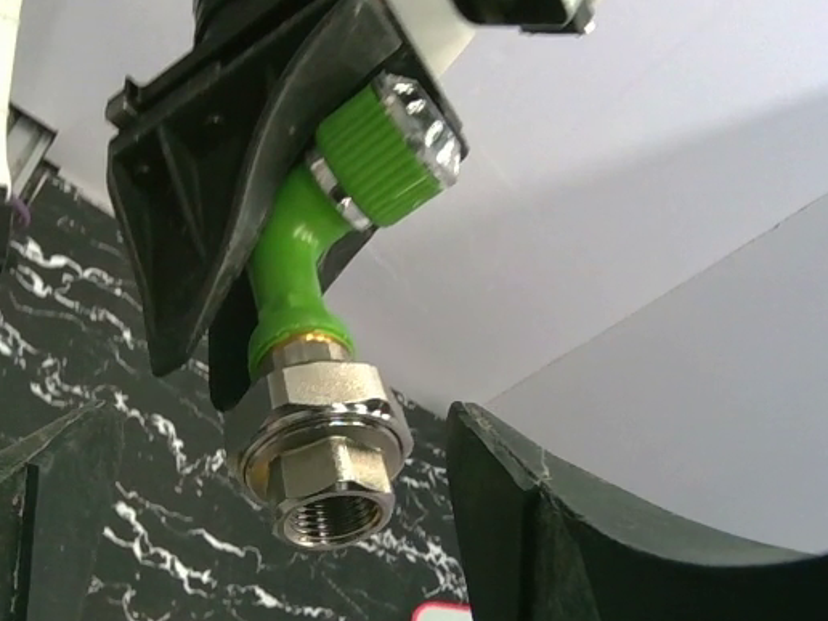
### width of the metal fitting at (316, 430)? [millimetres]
Approximately 39 mm

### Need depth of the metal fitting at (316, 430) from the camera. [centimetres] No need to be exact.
Approximately 14 cm

